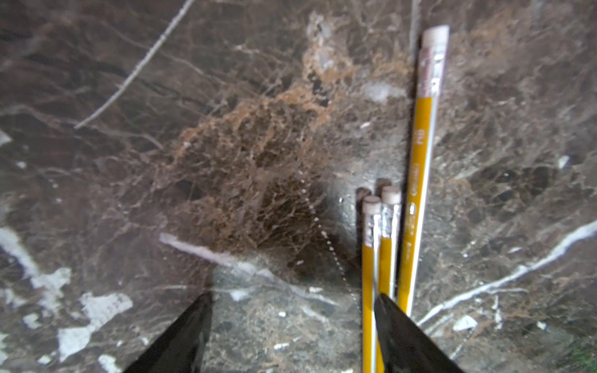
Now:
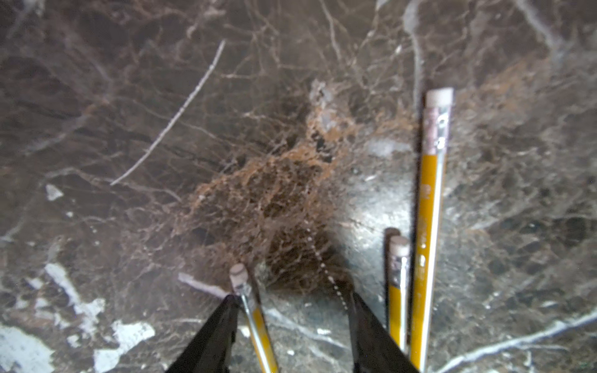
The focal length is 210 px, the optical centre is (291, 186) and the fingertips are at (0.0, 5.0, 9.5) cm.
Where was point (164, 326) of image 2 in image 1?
[143, 296]
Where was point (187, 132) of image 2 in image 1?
[169, 65]
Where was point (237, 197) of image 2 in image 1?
[227, 145]
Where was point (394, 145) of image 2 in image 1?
[389, 90]
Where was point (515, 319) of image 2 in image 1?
[487, 266]
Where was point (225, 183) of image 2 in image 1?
[213, 128]
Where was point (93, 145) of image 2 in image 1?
[50, 76]
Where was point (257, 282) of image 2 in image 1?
[248, 240]
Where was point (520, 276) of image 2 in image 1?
[494, 224]
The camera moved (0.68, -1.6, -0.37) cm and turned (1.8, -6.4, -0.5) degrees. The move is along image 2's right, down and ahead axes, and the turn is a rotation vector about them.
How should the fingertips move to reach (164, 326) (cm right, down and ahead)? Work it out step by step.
Same point in image 1: (143, 296)
Lens distortion: small
With the camera's turn undone = (143, 296) rotated by (-1.8, 6.4, 0.5) degrees = (173, 295)
Parallax in y = 295 - 326 = -31 px
Pixels from centre = 295 - 186 = 109 px
Depth = (focal length * move down - pixels from centre * move ahead) / parallax = (210 * (-1.6) - 109 * (-0.37)) / (-31) = (-336 - (-40.33)) / (-31) = -295.67 / (-31) = 9.5 cm
Right of the camera ≈ -5.8 cm
Down from the camera ≈ 6.0 cm
Offset = (right, down, depth) - fingertips = (-5.8, 6.0, 9.5) - (0.0, 5.0, 9.5) = (-5.8, 1.0, 0.0) cm
Between the fingers? no
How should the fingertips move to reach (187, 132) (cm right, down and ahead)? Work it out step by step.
Same point in image 1: (169, 65)
Lens distortion: small
With the camera's turn undone = (169, 65) rotated by (-1.8, 6.4, 0.5) degrees = (201, 79)
Parallax in y = 79 - 132 = -53 px
Pixels from centre = 79 - 186 = -107 px
Depth = (focal length * move down - pixels from centre * move ahead) / parallax = (210 * (-1.6) - (-107) * (-0.37)) / (-53) = (-336 - 39.59) / (-53) = -375.59 / (-53) = 7.1 cm
Right of the camera = (x - centre x) * depth / focal length = (187 - 291) * 7.1 / 210 = -3.5 cm
Down from the camera = (y - centre y) * depth / focal length = (132 - 186) * 7.1 / 210 = -1.8 cm
Offset = (right, down, depth) - fingertips = (-3.5, -1.8, 7.1) - (0.0, 5.0, 9.5) = (-3.5, -6.8, -2.4) cm
Between the fingers? no
